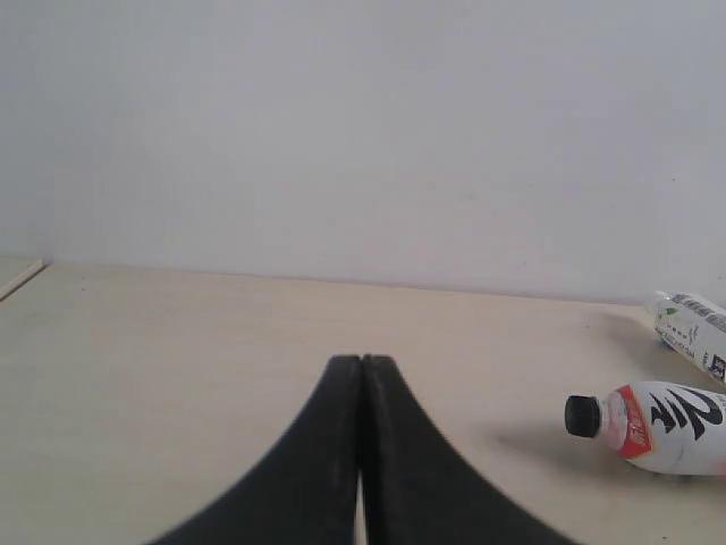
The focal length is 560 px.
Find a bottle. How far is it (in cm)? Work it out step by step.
Position in the image: (664, 426)
Edge pixels: (645, 382), (645, 468)
Size in pixels = 468 − 382 = 86 px
True size ≈ 6.1 cm
Depth = focal length × true size / size in pixels = 560 × 6.1 / 86 = 39.7 cm
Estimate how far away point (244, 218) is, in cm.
68.9
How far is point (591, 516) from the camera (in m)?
0.39
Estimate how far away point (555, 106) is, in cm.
61.6
